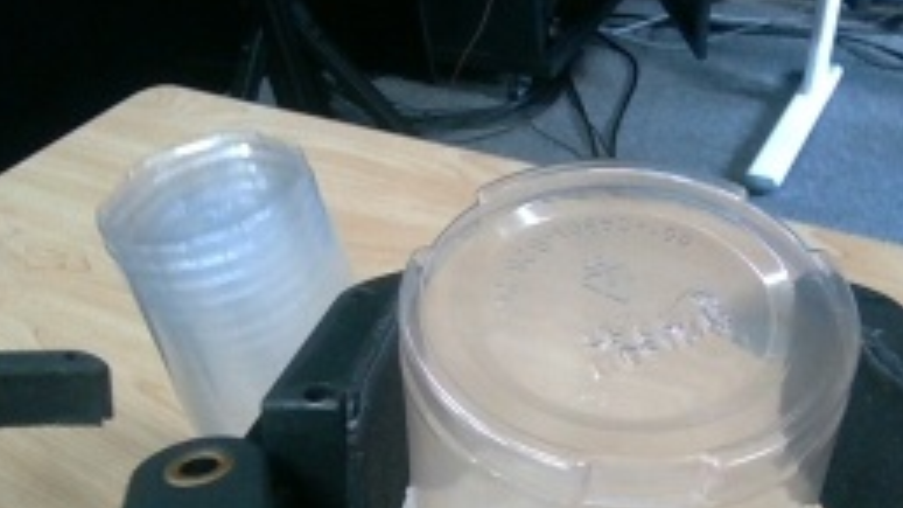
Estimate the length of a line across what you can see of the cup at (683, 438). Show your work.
True span ≈ 4.5 cm
Endpoints: (412, 442), (832, 437)
Span in pixels = √((832 - 412)² + (442 - 437)²) = 420 px
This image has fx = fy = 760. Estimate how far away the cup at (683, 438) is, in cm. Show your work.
Distance = focal length × true span / span in pixels = 760 × 4.5 / 420 = 8.1 cm
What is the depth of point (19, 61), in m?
1.302
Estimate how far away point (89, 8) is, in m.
1.388
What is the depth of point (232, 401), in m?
0.194
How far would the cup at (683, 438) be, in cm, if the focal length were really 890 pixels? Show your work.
Distance = focal length × true span / span in pixels = 890 × 4.5 / 420 = 9.5 cm
